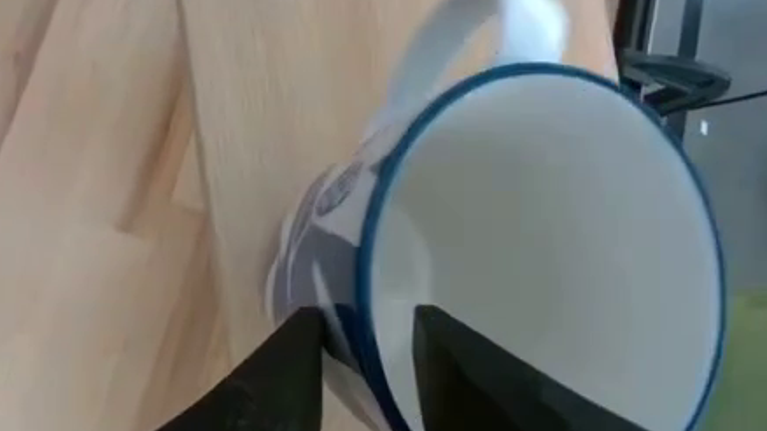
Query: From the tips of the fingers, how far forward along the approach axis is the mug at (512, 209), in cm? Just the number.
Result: 4.6
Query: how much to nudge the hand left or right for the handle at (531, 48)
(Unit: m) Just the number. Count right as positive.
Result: 0.034
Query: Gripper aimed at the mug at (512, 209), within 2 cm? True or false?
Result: false
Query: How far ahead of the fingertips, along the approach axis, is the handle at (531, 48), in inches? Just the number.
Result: 1.2
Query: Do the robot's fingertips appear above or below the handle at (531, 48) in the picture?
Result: below
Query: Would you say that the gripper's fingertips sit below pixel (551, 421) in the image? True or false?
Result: false
